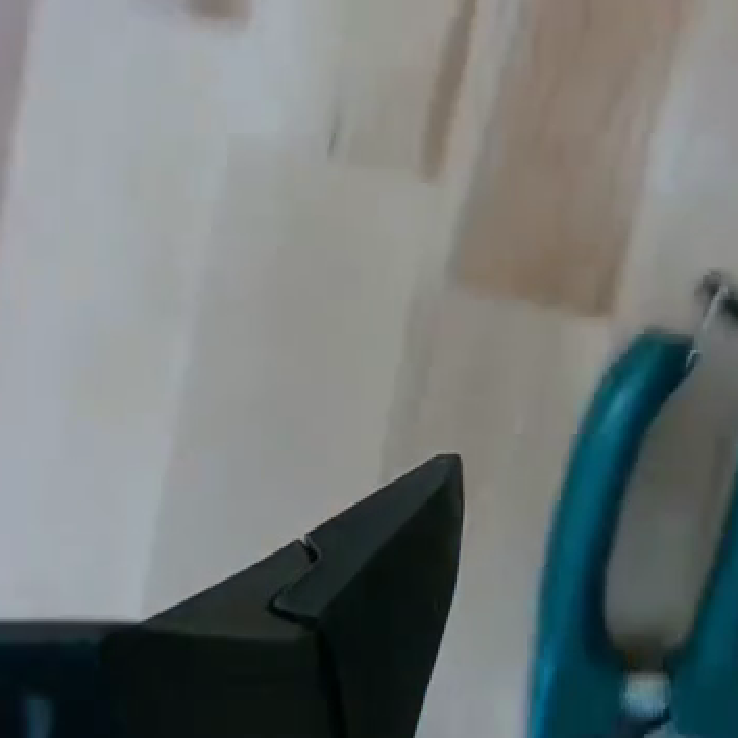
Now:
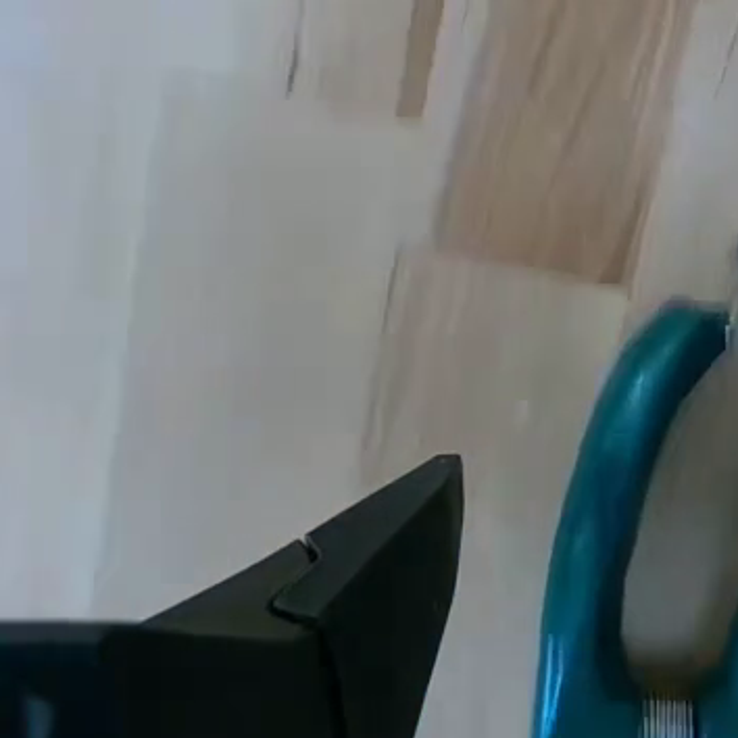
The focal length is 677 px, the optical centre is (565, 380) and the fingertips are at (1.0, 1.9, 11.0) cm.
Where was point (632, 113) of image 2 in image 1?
[615, 171]
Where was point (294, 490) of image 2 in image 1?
[327, 489]
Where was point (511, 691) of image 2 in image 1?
[509, 669]
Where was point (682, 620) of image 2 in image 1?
[657, 602]
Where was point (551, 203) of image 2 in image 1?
[548, 242]
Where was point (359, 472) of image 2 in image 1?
[378, 477]
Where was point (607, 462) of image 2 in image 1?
[591, 469]
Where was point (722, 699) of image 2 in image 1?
[689, 670]
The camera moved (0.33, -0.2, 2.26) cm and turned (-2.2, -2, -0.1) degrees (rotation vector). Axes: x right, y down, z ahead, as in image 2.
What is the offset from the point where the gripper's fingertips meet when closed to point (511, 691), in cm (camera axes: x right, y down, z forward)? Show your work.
Match in image 1: (509, 669)
Lens distortion: small
Corrected for the turn = (509, 669) rotated by (2.2, 2, 0.1) degrees = (533, 638)
Disparity in y = 638 - 691 = -53 px
Pixels from centre = 638 - 380 = 258 px
Depth = (focal length * move down - pixels from centre * move ahead) / disparity = (677 * (-0.2) - 258 * 2.26) / (-53) = (-135.4 - 583.08) / (-53) = -718.48 / (-53) = 13.6 cm
Right of the camera = (x - centre x) * depth / focal length = (511 - 565) * 13.6 / 677 = -1.1 cm
Down from the camera = (y - centre y) * depth / focal length = (691 - 380) * 13.6 / 677 = 6.2 cm
Offset = (right, down, depth) - fingertips = (-1.1, 6.2, 13.6) - (1.0, 1.9, 11.0) = (-2.1, 4.3, 2.6) cm
Between the fingers? no
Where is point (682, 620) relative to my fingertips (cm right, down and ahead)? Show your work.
Match in image 1: (657, 602)
Lens distortion: small
Corrected for the turn = (657, 602) rotated by (2.2, 2, 0.1) degrees = (680, 575)
Disparity in y = 575 - 620 = -45 px
Pixels from centre = 575 - 380 = 195 px
Depth = (focal length * move down - pixels from centre * move ahead) / disparity = (677 * (-0.2) - 195 * 2.26) / (-45) = (-135.4 - 440.7) / (-45) = -576.1 / (-45) = 12.8 cm
Right of the camera = (x - centre x) * depth / focal length = (682 - 565) * 12.8 / 677 = 2.2 cm
Down from the camera = (y - centre y) * depth / focal length = (620 - 380) * 12.8 / 677 = 4.5 cm
Offset = (right, down, depth) - fingertips = (2.2, 4.5, 12.8) - (1.0, 1.9, 11.0) = (1.2, 2.6, 1.8) cm
Between the fingers? no
